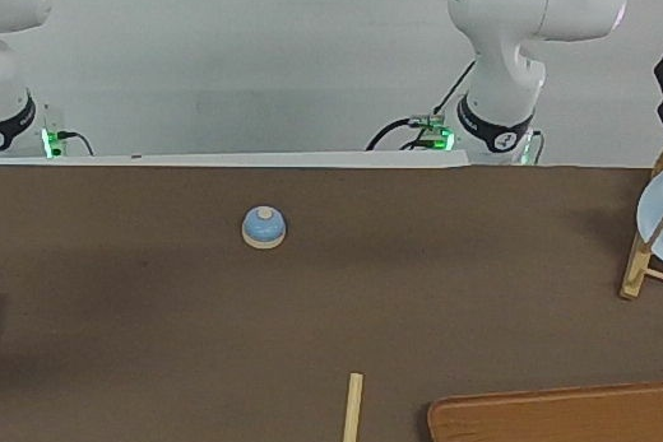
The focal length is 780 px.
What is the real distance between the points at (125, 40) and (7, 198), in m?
0.72
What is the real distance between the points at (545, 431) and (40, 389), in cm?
63.6
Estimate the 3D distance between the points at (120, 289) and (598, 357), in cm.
65.4
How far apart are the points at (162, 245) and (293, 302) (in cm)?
21.3
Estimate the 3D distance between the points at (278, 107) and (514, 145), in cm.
75.0
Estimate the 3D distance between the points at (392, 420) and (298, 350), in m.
0.15
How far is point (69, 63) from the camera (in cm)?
180.7
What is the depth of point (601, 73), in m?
1.88
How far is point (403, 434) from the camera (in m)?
0.97
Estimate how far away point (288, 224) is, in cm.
116.7
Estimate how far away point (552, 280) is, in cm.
111.6
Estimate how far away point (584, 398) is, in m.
1.00
